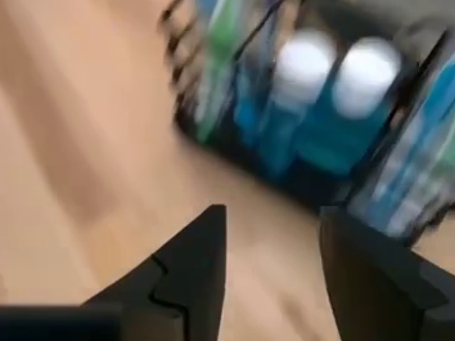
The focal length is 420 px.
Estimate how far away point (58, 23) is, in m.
0.317
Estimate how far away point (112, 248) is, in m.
0.238
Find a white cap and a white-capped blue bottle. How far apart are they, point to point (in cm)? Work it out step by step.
White cap: at (372, 63), depth ≈ 17.8 cm
White-capped blue bottle: at (306, 57), depth ≈ 17.4 cm
Offset in the image plane ≈ 2.9 cm
Depth offset = 17.8 - 17.4 = 0.4 cm
Straight-line distance = sqrt(offset in the image plane^2 + depth offset^2) = sqrt(2.9^2 + 0.4^2) = 2.9 cm
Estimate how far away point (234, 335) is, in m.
0.219
